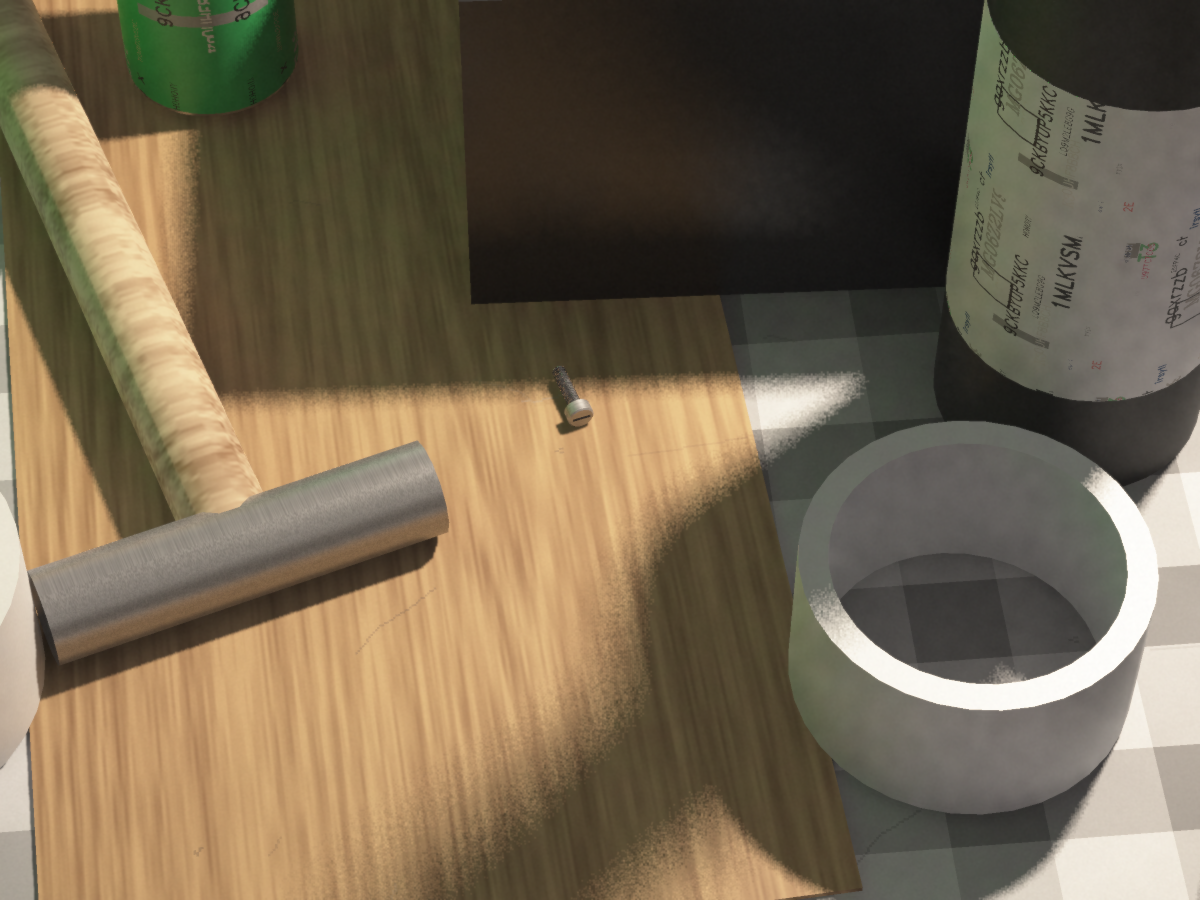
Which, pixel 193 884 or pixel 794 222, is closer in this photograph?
pixel 193 884

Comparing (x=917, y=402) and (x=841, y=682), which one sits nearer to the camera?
(x=841, y=682)

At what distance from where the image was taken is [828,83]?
846 mm

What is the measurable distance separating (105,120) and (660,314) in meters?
0.186

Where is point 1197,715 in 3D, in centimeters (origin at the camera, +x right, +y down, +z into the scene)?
(15.8, 7.0, 82.3)

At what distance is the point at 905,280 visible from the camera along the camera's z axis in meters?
0.911

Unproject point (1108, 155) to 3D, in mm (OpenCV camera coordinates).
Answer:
(125, -72, 765)

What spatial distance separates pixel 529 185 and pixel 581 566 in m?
0.109

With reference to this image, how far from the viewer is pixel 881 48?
2.745ft

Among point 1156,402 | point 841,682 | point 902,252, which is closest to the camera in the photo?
point 841,682

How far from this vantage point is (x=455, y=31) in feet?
3.214

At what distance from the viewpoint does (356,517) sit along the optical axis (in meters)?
0.831

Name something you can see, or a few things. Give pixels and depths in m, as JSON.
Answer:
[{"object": "bolt", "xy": [575, 405], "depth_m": 0.876}]

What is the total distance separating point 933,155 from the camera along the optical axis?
2.856 ft

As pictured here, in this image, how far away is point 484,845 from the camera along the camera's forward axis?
2.609ft

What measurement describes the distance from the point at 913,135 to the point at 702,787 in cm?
19.3

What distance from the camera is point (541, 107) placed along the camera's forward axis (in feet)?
2.780

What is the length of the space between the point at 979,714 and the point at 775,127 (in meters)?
0.185
